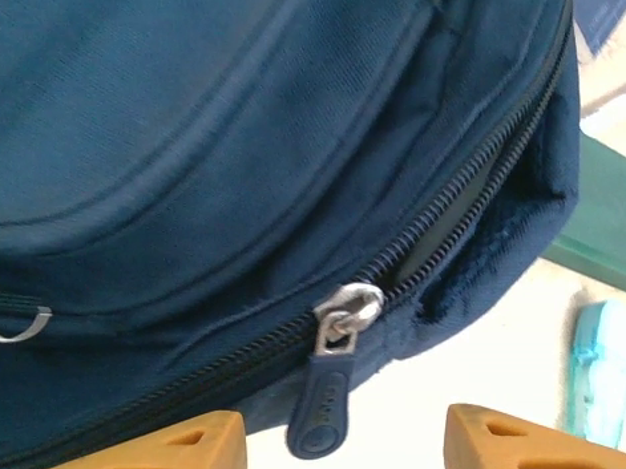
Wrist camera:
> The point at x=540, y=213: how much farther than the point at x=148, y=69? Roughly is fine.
Around 28 mm
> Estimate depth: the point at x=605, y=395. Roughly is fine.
Around 232 mm
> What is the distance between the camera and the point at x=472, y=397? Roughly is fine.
Around 210 mm
